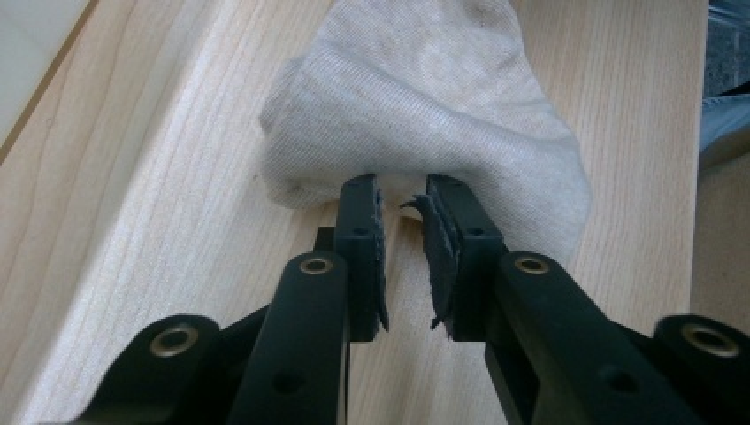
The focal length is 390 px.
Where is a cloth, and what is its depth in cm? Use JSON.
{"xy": [407, 101], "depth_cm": 8.5}
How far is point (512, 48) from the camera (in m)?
0.107
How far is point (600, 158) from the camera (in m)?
0.146
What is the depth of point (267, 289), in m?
0.125
